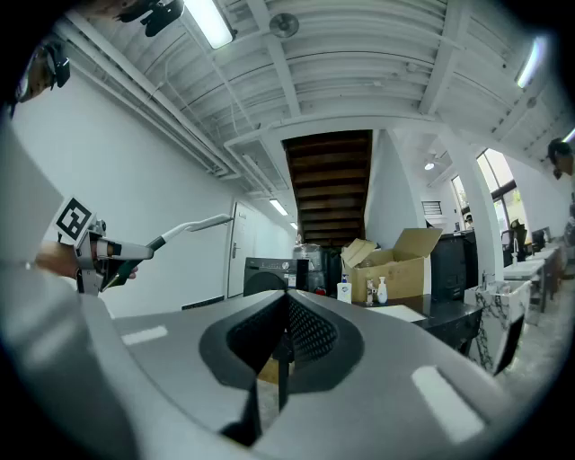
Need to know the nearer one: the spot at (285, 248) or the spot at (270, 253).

The spot at (270, 253)

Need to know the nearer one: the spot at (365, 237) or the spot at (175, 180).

The spot at (175, 180)

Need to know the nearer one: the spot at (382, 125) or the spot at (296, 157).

The spot at (382, 125)

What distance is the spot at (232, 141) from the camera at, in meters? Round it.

1.5 meters

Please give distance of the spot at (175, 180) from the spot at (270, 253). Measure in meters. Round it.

3.2 meters

